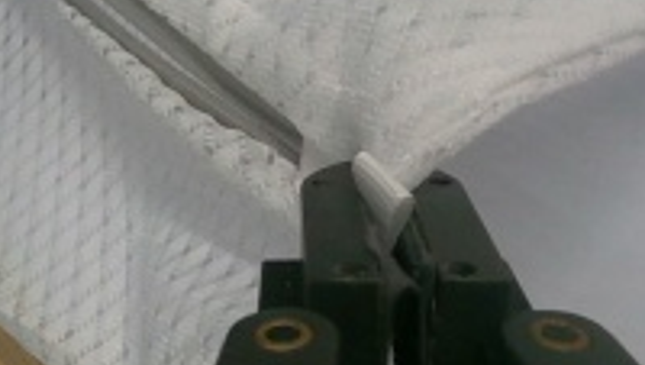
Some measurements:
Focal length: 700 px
From the viewpoint of this photo, the surface at [43, 166] is 175 millimeters away.
Along the depth axis, the surface at [359, 24] lies beyond the surface at [275, 356] by 63 millimeters.
Seen from the camera, the surface at [324, 140] lies at a depth of 119 millimeters.
